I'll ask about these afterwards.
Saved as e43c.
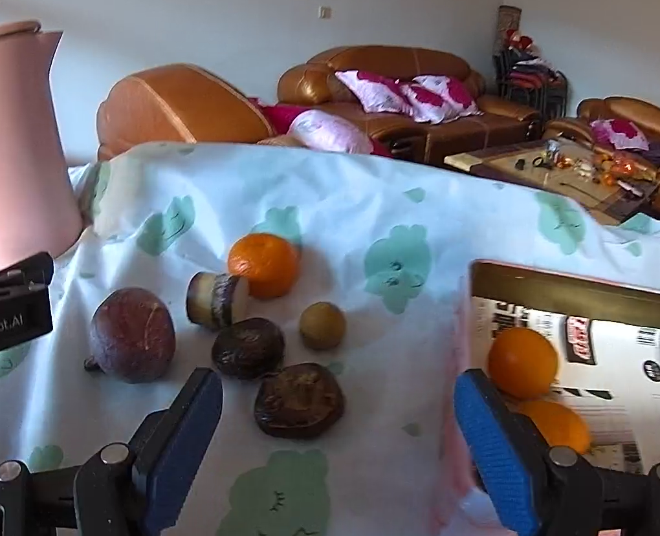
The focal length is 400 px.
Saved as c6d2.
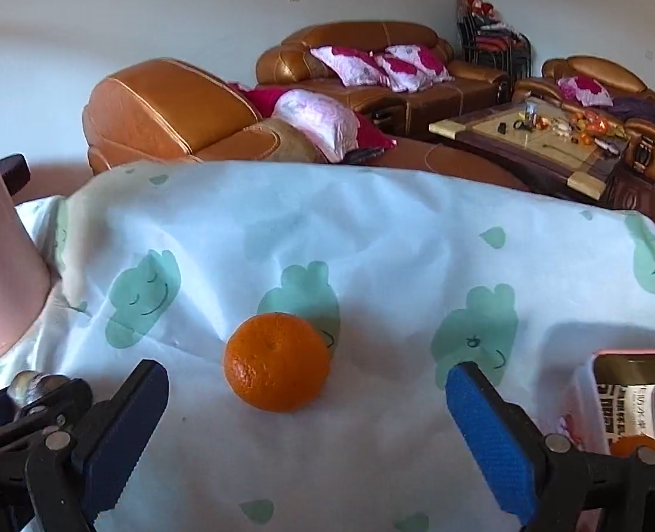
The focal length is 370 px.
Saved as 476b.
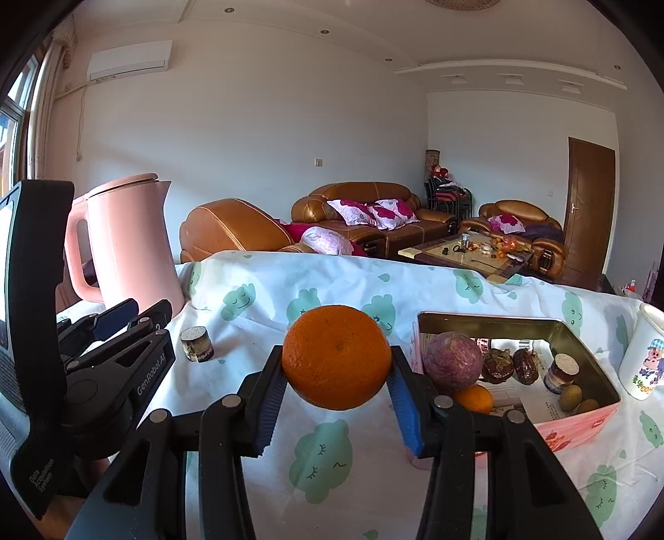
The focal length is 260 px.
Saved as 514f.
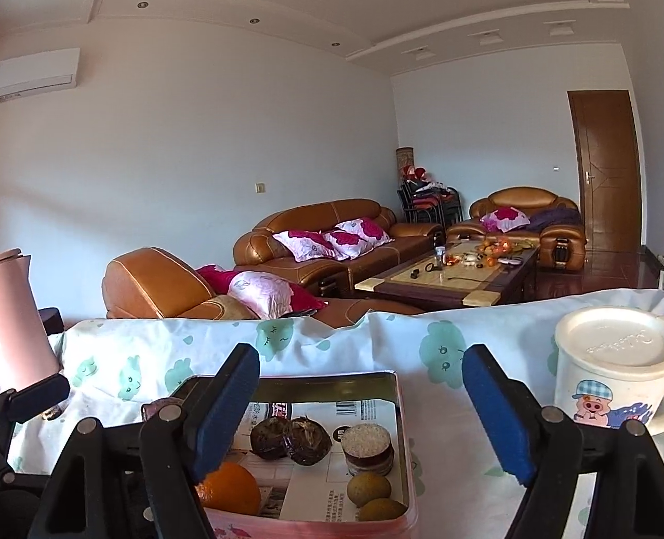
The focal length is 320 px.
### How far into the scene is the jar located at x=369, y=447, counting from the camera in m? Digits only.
0.189

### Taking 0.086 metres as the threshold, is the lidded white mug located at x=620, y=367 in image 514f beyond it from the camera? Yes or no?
Yes

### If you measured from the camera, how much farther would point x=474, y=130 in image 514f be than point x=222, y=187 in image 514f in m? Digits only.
1.112

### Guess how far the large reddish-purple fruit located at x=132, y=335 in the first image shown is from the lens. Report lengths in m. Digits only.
0.172

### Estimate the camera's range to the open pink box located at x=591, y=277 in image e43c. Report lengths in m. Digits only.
0.211

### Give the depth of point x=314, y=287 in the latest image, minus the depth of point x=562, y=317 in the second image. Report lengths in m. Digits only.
2.020

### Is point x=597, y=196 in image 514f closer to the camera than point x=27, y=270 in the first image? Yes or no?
No

